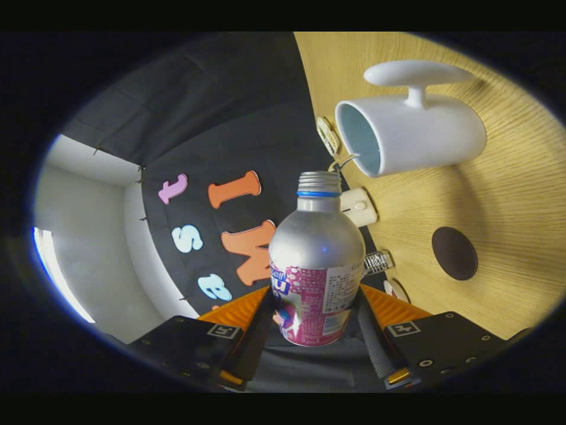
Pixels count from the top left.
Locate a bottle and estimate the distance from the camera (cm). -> (315, 265), 9.8 centimeters
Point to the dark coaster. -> (454, 252)
